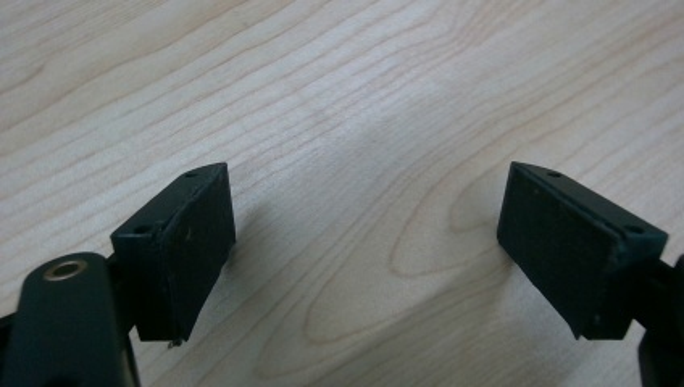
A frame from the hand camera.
Prompt: I'd like the distance from the camera to point (181,286).
Response: 68 mm.

Prompt: Could you tell me how far apart point (129,131) and point (515,181) really are?
Response: 120 mm.

Prompt: Is point (421,197) nearer than 200 mm to the camera or not?
Response: Yep.

Prompt: How far away from the viewer does point (55,134) sit?
Response: 118 mm.

Prompt: is point (515,181) behind point (129,131) depth-wise
Response: Nope.

Prompt: Give an estimate of the distance between point (421,197) and point (352,128).
Response: 32 mm.

